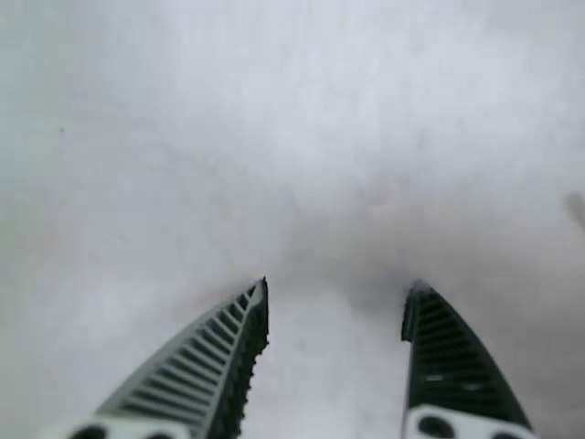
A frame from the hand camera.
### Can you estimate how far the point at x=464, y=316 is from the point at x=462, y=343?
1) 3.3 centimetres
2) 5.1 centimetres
1)

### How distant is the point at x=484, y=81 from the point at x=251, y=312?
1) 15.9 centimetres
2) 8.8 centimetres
2)

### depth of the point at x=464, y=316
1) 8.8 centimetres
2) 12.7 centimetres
2)

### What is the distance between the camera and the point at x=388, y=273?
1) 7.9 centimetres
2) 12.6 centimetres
2)

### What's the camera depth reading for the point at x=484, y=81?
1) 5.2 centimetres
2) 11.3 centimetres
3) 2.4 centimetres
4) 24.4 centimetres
2)

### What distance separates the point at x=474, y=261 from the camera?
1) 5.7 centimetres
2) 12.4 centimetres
2)

